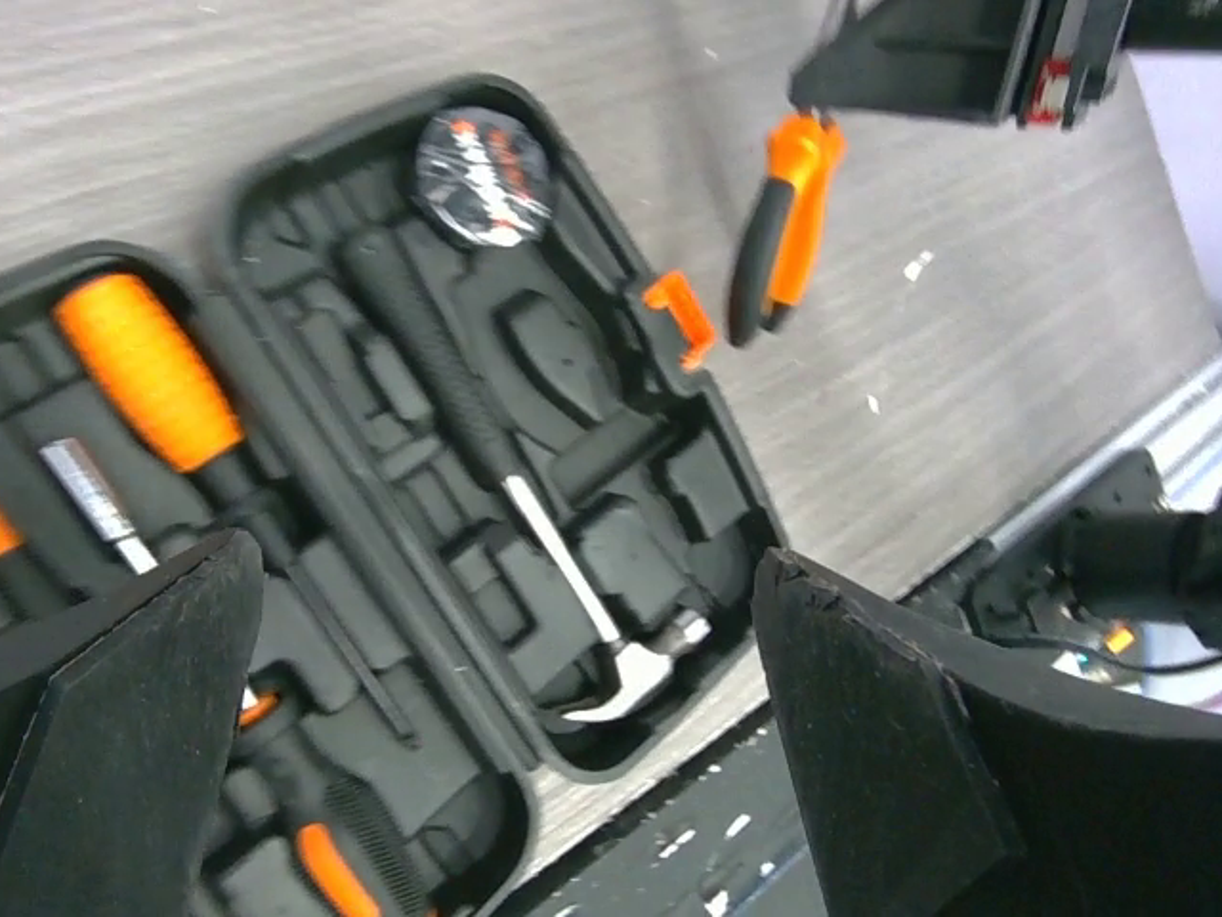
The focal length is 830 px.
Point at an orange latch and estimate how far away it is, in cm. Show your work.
Position in the image: (680, 318)
Endpoints: (658, 279), (705, 356)
Apparent size = √((705 - 658)² + (356 - 279)²) = 90 px
True size ≈ 4.0 cm
Depth = focal length × true size / apparent size = 830 × 4.0 / 90 = 36.9 cm
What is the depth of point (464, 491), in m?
0.319
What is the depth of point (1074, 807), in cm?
6.3
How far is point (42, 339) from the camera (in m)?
0.255
